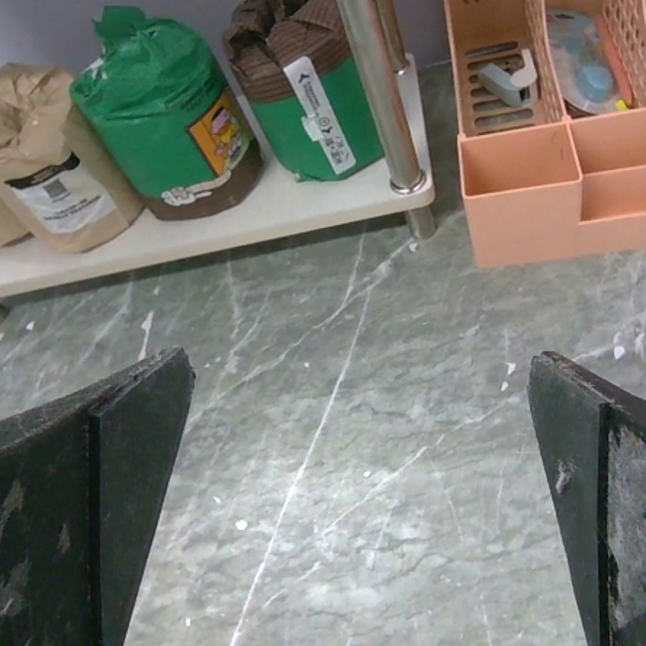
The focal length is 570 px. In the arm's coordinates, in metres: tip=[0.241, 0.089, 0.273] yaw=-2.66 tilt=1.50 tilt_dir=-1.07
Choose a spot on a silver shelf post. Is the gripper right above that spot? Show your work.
Silver shelf post: at (362, 3)
Going straight down, the gripper lands at: (489, 552)
Error right in the picture ~ -0.020 m
Error up in the picture ~ 0.260 m
Picture right, in the arm's axes = (cos(yaw), sin(yaw)) = (cos(-2.66), sin(-2.66)) = (-0.886, -0.463)
Picture up, in the arm's axes = (-sin(yaw), cos(yaw)) = (0.463, -0.886)
Move = error right * picture right + error up * picture up = -0.020 * (-0.886, -0.463) + 0.260 * (0.463, -0.886) = (0.138, -0.221) m
New position = tip + move = (0.241, 0.089) + (0.138, -0.221) = (0.379, -0.132) m
Distance to move = sqrt(0.138**2 + (-0.221)**2) = 0.261 m
Lined up (within 0.02 m)? 0.261 >= 0.02, so no
